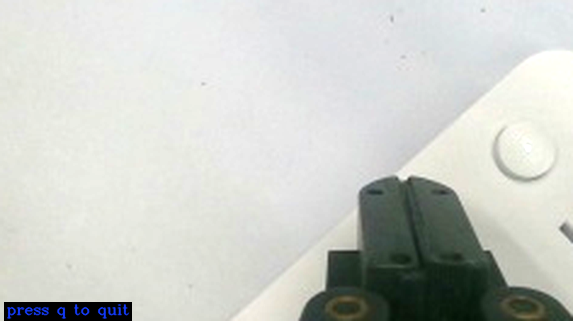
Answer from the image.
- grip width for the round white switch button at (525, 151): 15 millimeters
